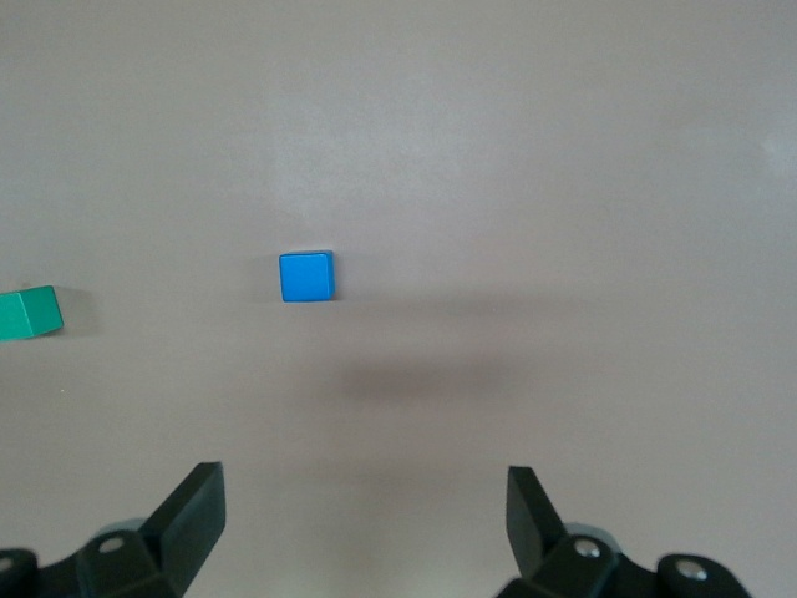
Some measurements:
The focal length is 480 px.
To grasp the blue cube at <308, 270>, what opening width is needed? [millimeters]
56

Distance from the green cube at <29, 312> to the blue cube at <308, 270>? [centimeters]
30.5

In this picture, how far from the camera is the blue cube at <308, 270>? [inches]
19.6

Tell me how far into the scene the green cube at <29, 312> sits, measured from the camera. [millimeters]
509

